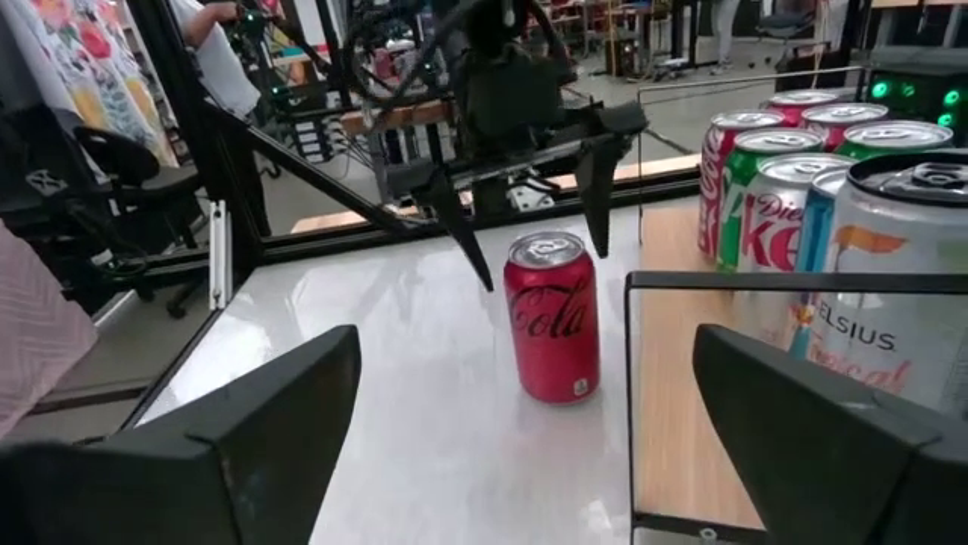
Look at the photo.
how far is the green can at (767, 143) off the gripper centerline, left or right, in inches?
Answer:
7.5 in right, roughly.
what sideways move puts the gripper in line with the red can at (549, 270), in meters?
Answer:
Looks like 0.034 m right.
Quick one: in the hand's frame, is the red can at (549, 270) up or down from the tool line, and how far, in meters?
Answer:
It's 0.058 m down in the gripper's frame.
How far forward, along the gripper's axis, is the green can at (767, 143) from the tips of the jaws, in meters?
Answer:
Looks like 0.259 m.
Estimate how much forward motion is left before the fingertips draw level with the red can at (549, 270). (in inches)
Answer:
8.3 in ahead.
